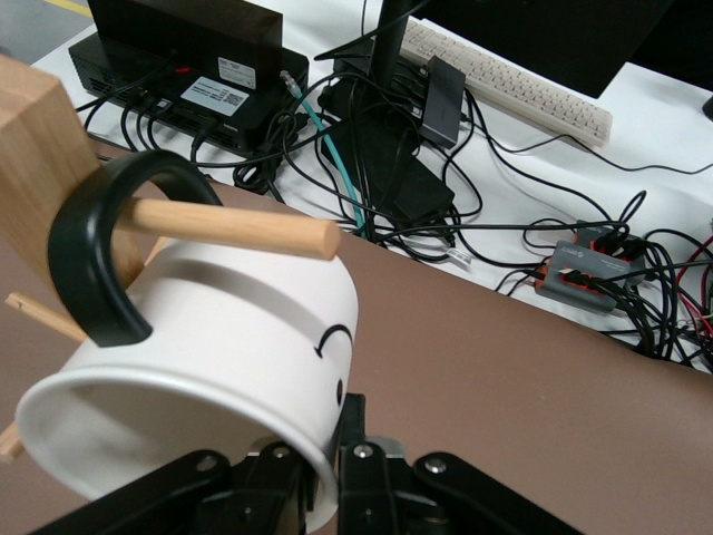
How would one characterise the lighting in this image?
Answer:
Fairly bright and even.
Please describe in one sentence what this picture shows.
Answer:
A white mug with a black handle is positioned at a black gripper and hangs by its handle on a wooden peg, with a white table behind it holding a keyboard, black electronic devices and many tangled cables.
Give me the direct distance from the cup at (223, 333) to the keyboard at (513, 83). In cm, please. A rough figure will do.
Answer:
Approximately 78 centimetres.
